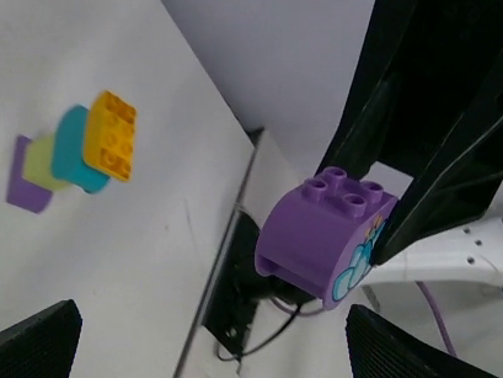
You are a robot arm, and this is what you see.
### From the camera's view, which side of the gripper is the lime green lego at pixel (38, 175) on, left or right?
left

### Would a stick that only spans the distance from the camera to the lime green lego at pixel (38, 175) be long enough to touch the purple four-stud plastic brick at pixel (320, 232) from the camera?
yes

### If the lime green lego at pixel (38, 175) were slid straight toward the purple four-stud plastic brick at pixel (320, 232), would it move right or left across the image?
right

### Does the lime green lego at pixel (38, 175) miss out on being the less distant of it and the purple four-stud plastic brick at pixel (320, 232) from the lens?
yes

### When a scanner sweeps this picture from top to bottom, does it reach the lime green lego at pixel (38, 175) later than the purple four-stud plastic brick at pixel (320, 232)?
no

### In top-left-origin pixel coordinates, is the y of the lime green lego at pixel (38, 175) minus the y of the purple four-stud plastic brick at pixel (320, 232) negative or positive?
negative

